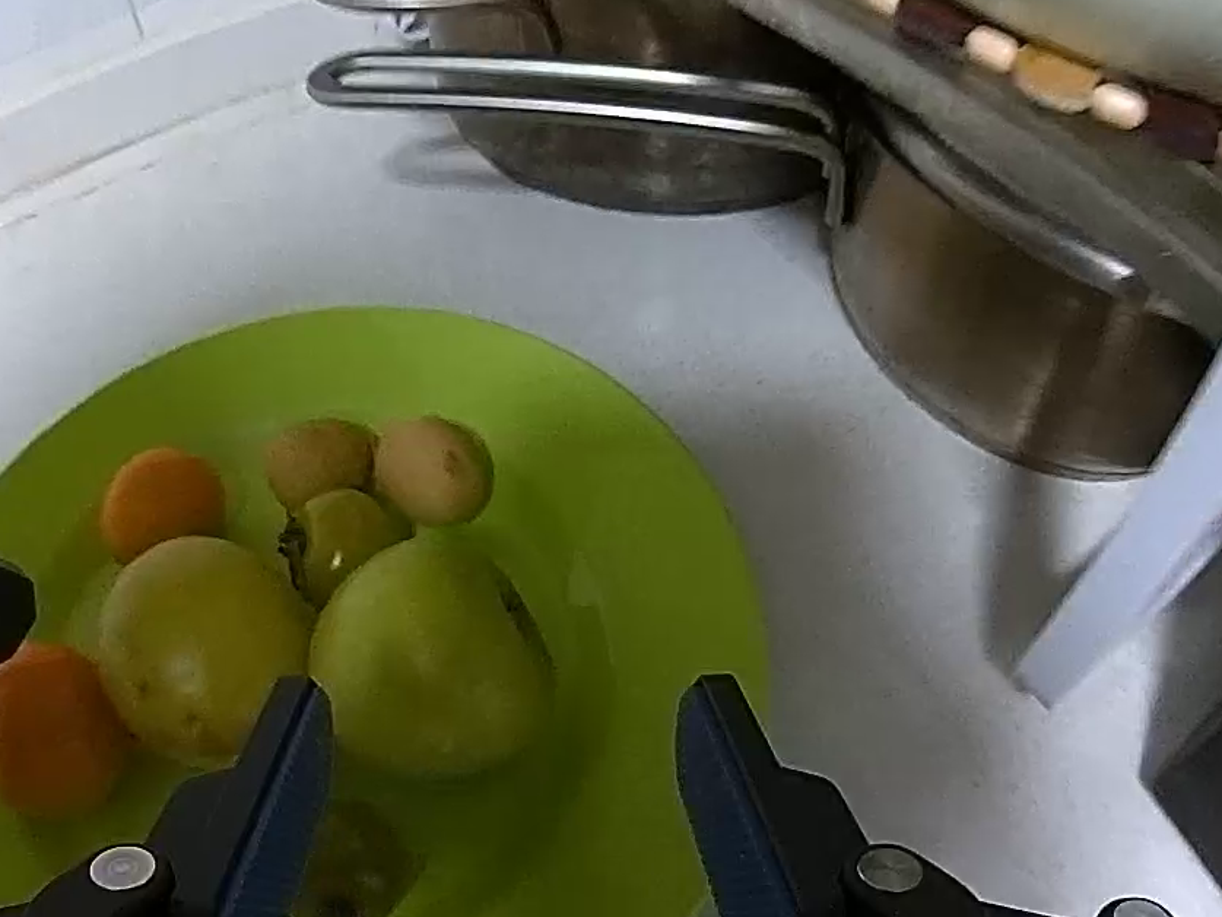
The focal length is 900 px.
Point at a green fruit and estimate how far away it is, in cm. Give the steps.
Pixel: (429, 665)
Opposite edges: (375, 557), (476, 770)
Size in pixels = sqrt((476 - 375)^2 + (770 - 557)^2) = 236 px
Real size ≈ 4.6 cm
Distance = focal length * real size / size in pixels = 900 * 4.6 / 236 = 17.5 cm
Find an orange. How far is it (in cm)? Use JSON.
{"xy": [162, 494], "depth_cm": 21.4}
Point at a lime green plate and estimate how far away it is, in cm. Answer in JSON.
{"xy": [559, 882], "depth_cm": 16.4}
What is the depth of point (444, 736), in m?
0.17
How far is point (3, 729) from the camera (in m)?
0.17
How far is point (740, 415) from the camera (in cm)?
25.3
